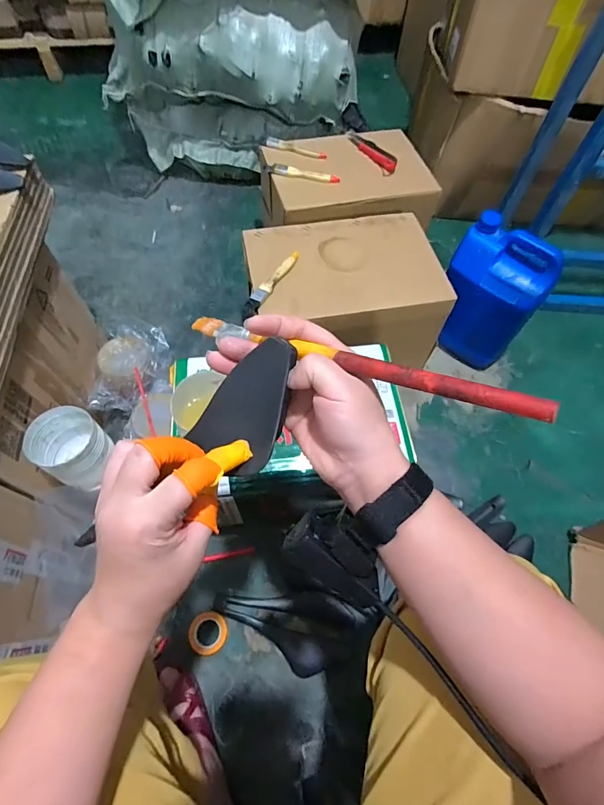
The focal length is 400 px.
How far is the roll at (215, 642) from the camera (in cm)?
66.5
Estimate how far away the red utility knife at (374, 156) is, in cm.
91.3
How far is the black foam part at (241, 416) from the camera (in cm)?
28.0
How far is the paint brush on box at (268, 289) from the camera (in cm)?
71.3
